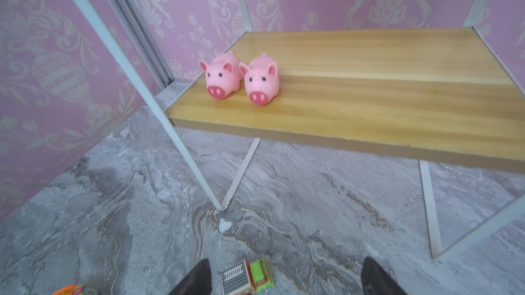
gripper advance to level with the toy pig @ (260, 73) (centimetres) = 11.3
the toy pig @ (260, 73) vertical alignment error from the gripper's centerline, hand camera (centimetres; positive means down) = -7.2
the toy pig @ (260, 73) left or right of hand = left
